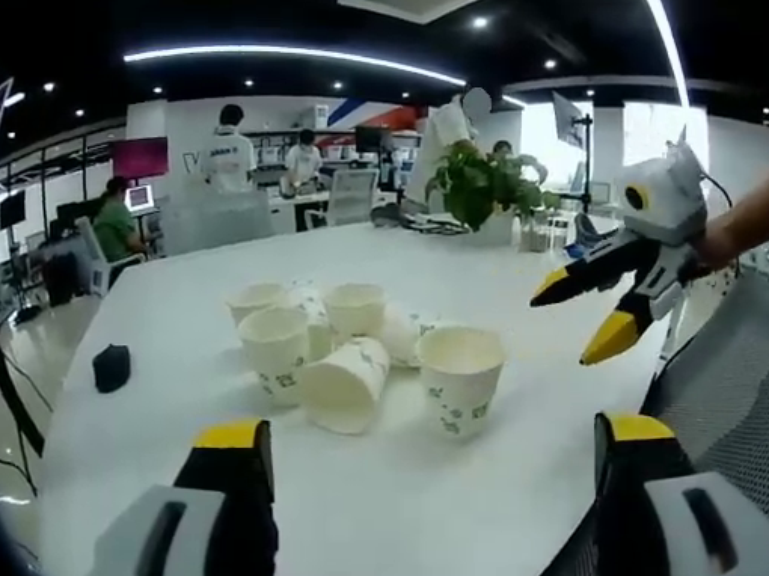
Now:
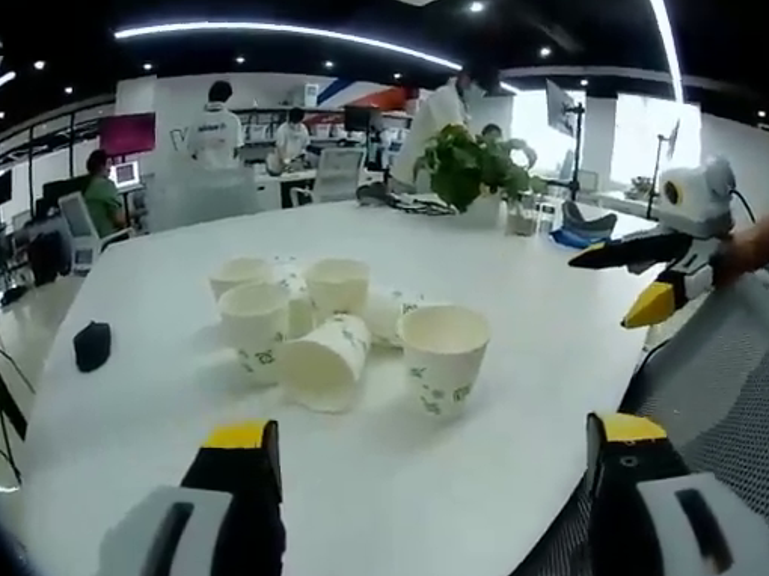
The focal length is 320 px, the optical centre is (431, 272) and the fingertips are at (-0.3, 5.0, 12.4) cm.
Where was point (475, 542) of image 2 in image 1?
[495, 555]
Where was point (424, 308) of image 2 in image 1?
[441, 329]
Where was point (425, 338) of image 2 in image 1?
[443, 359]
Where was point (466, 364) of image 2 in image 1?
[483, 383]
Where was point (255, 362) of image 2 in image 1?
[275, 385]
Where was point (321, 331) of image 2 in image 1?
[339, 354]
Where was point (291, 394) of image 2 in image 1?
[312, 416]
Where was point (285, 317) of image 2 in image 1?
[305, 342]
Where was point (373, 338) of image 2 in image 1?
[391, 360]
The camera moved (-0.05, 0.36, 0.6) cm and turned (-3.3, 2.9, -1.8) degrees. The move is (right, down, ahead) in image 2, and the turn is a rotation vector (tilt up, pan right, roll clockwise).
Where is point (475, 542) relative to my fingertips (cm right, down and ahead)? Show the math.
Match in image 1: (495, 555)
Lens distortion: too large to triangulate
Depth ≈ 14.8 cm
Right of the camera ≈ 2.8 cm
Down from the camera ≈ 17.2 cm
From the fingertips = (right, down, depth) - fingertips = (2.8, 17.2, 14.8) - (-0.3, 5.0, 12.4) = (3.1, 12.2, 2.4) cm
Between the fingers? no
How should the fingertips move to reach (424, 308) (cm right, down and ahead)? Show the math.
Match in image 1: (441, 329)
Lens distortion: small
With the camera's turn undone = (441, 329) rotated by (3.3, -2.9, 1.8) degrees = (423, 310)
Parallax in y = 310 - 308 = 2 px, too small to triangulate
Depth ≈ 26.7 cm
Right of the camera = (x - centre x) · depth / focal length = (424 - 431) · 26.7 / 320 = -0.6 cm
Down from the camera = (y - centre y) · depth / focal length = (308 - 272) · 26.7 / 320 = 3.0 cm
From the fingertips = (right, down, depth) - fingertips = (-0.6, 3.0, 26.7) - (-0.3, 5.0, 12.4) = (-0.3, -2.0, 14.3) cm
Between the fingers? no
